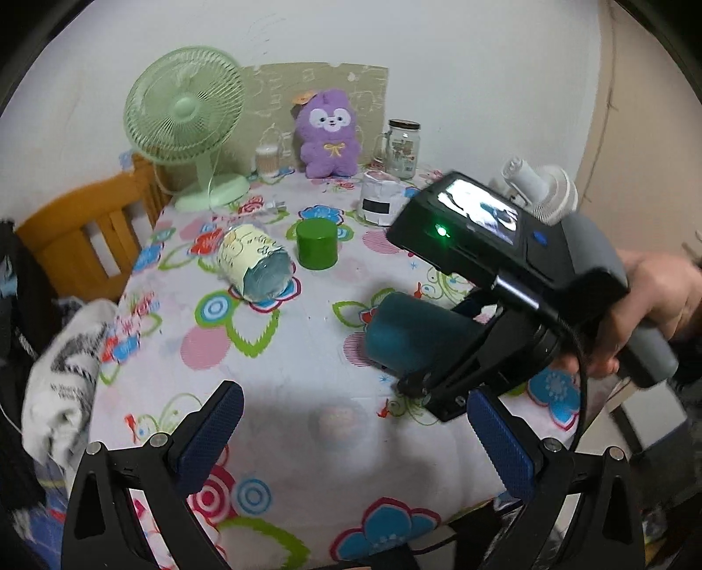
Operator: Tell me how far into the scene the point at (x=343, y=110) sits, measured from the camera. Report lengths in centimeters.
Robot: 49.4 centimetres.
Operator: Tell me how far into the scene the point at (x=542, y=286) sits, measured from the camera. Report lengths in centimeters.
Robot: 9.4 centimetres.
Operator: Tell me how far into the scene the point at (x=514, y=119) sits, measured from the camera. Report lengths in centimeters.
Robot: 66.0 centimetres.
Operator: Tell me how far into the scene the point at (x=262, y=276) sits, measured from the camera. Report lengths in centimeters.
Robot: 25.6 centimetres.
Operator: Tell me how far into the scene the point at (x=490, y=407) sits, measured from the camera. Report lengths in centimeters.
Robot: 8.7 centimetres.
